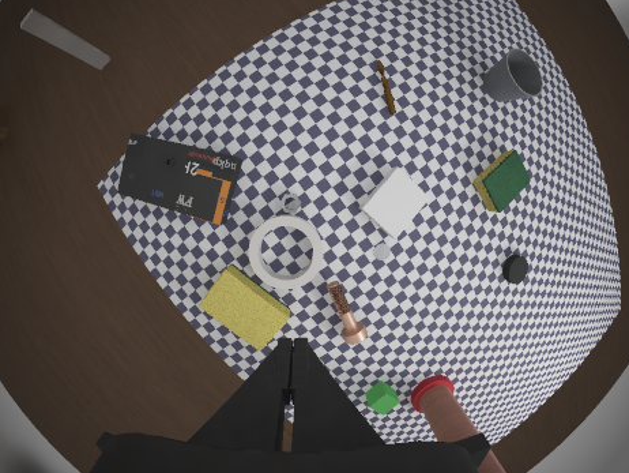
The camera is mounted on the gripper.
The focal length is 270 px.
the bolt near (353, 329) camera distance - 39 cm
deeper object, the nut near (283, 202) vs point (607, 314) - Point (607, 314)
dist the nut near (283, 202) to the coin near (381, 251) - 16 cm
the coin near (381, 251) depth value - 40 cm
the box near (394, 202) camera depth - 36 cm
